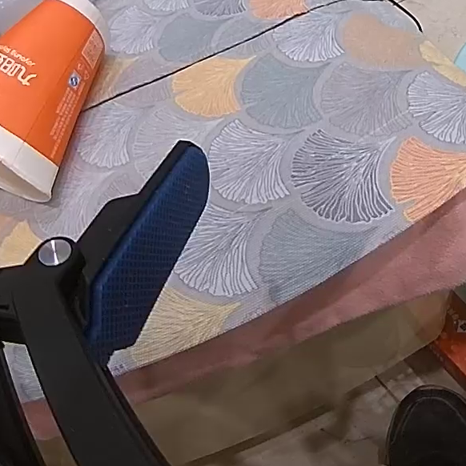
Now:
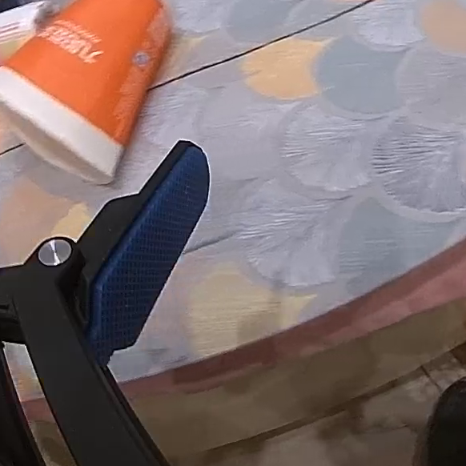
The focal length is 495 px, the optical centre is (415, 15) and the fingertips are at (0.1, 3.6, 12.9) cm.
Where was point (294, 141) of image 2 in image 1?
[217, 156]
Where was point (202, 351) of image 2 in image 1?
[137, 359]
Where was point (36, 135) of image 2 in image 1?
out of view
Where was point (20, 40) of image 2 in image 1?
out of view
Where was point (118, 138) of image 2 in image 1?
[54, 159]
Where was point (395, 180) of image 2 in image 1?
[313, 192]
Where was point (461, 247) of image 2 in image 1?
[379, 255]
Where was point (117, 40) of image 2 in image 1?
[52, 63]
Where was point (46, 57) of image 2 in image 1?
out of view
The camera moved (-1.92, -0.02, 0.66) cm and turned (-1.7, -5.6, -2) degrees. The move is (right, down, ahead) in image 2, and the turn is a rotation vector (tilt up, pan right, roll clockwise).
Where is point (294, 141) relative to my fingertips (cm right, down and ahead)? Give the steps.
Same point in image 1: (217, 156)
Lens distortion: too large to triangulate
Depth ≈ 22.3 cm
Right of the camera ≈ -5.7 cm
Down from the camera ≈ 5.9 cm
Offset = (right, down, depth) − fingertips = (-5.7, 5.9, 22.3) − (0.1, 3.6, 12.9) = (-5.8, 2.3, 9.4) cm
If I closed now, would that point be between the fingertips? no
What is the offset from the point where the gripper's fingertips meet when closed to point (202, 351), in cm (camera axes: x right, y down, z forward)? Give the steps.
Same point in image 1: (137, 359)
Lens distortion: too large to triangulate
Depth ≈ 14.4 cm
Right of the camera ≈ -8.2 cm
Down from the camera ≈ 12.9 cm
Offset = (right, down, depth) − fingertips = (-8.2, 12.9, 14.4) − (0.1, 3.6, 12.9) = (-8.3, 9.3, 1.5) cm
If I closed now, would that point be between the fingertips? no
